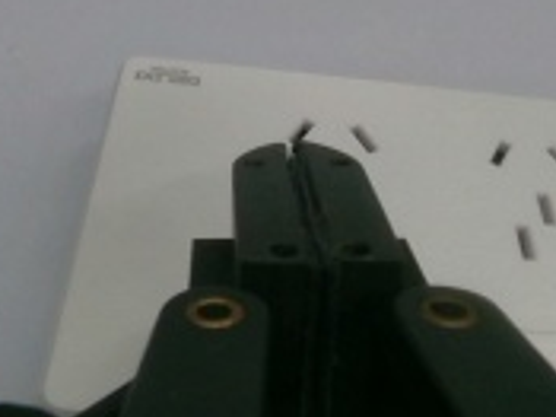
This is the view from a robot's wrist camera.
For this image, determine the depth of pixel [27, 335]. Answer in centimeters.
13.7 centimeters
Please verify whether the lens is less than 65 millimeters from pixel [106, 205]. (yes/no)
no
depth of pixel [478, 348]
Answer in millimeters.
69 millimeters
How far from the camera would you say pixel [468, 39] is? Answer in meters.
0.216 meters
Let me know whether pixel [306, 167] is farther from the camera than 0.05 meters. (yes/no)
yes
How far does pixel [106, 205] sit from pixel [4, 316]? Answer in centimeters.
3.3 centimeters
